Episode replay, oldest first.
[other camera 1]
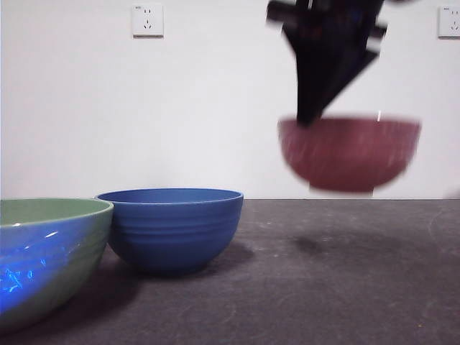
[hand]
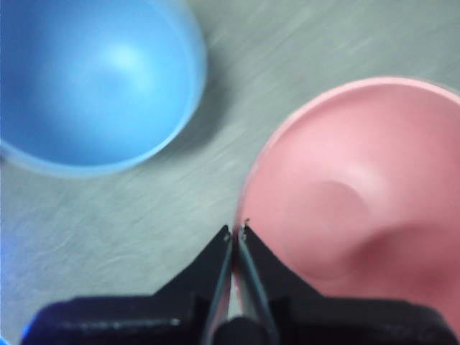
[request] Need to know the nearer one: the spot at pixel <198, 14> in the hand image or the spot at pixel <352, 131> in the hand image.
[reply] The spot at pixel <352, 131> in the hand image.
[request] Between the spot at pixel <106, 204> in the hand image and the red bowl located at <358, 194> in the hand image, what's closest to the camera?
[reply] The red bowl located at <358, 194> in the hand image.
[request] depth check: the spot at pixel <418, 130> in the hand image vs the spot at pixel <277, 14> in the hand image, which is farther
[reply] The spot at pixel <277, 14> in the hand image.
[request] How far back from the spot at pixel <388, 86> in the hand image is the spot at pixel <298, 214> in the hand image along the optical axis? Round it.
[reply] Around 4 cm.
